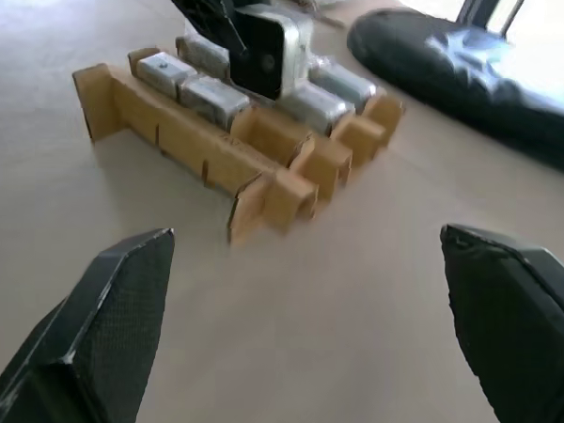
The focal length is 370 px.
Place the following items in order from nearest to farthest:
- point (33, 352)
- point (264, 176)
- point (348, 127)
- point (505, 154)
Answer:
point (33, 352) < point (264, 176) < point (348, 127) < point (505, 154)

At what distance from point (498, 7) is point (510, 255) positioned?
2.700 ft

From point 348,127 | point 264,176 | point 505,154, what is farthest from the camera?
point 505,154

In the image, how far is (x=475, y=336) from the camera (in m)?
0.082

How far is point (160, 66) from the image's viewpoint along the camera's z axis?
255mm

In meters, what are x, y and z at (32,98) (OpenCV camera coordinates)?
(-0.197, -0.090, 0.285)

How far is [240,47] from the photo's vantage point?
20.5 cm

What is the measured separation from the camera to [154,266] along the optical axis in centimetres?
8.6

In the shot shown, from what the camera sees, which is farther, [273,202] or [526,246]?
[273,202]

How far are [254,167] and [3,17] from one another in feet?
1.134

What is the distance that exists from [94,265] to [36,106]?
10.79 inches

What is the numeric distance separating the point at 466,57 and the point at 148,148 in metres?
0.333

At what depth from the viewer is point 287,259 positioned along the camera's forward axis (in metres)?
0.219

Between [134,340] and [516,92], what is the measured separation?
0.386 metres

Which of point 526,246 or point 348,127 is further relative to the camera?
point 348,127

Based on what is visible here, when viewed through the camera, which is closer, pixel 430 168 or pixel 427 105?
pixel 430 168

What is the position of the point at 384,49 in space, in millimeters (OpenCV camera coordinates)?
(108, -171, 393)

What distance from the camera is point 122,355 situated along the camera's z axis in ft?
0.220

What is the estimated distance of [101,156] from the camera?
10.05 inches

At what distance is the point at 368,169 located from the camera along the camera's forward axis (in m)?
0.292

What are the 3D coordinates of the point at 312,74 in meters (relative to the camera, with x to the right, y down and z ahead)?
(0.024, -0.106, 0.288)

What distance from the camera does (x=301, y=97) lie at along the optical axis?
0.257 metres

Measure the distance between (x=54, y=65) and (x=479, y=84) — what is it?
38.4 centimetres
